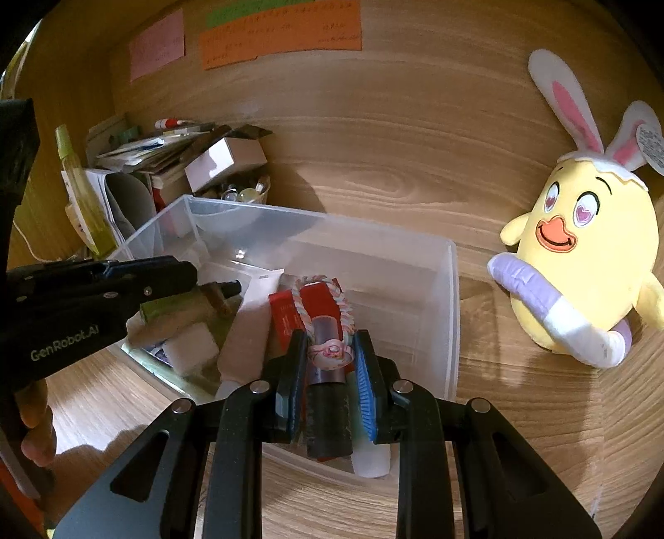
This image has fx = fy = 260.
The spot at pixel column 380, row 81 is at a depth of 19.7 centimeters.
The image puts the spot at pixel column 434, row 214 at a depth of 27.5 centimeters.
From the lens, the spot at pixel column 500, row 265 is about 17.8 centimeters away.
